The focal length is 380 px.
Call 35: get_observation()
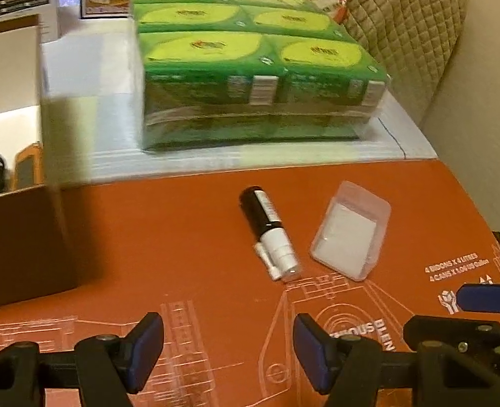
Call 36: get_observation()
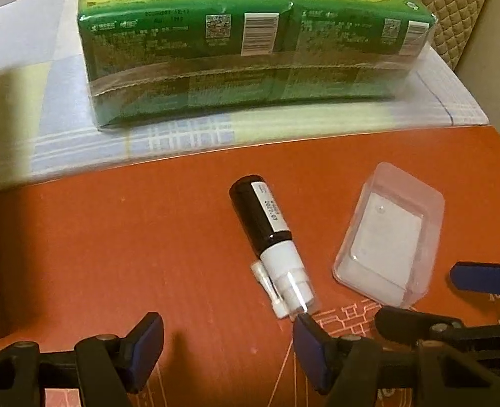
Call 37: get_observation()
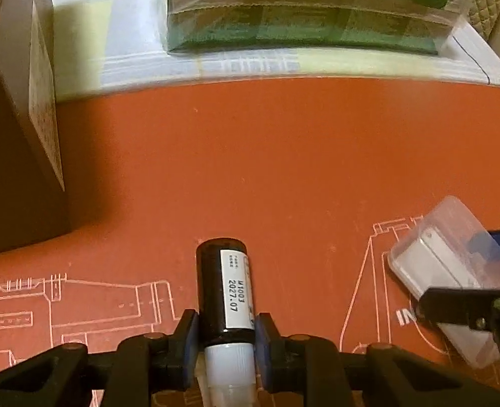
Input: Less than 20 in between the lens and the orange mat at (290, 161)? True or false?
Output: true
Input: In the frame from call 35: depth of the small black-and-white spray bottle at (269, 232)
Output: 12.3 in
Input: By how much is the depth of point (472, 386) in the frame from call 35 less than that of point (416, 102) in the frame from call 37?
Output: 8.4 in
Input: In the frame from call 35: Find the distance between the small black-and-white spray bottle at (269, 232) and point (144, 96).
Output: 6.4 in
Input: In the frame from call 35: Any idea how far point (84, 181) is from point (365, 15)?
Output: 26.3 in
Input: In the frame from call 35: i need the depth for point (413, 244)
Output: 14.4 in
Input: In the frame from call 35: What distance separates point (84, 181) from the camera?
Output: 12.9 in
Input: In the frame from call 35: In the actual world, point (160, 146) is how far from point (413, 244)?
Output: 11.1 in
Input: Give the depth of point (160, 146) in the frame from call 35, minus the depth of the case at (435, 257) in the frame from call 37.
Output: 7.5 in
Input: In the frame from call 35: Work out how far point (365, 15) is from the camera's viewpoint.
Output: 27.7 in
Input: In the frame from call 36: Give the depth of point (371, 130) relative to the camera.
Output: 12.0 in
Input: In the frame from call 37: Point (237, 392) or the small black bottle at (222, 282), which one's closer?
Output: point (237, 392)
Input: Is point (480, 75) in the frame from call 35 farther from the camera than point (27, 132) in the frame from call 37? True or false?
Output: true
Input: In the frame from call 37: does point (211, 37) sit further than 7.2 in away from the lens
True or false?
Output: true
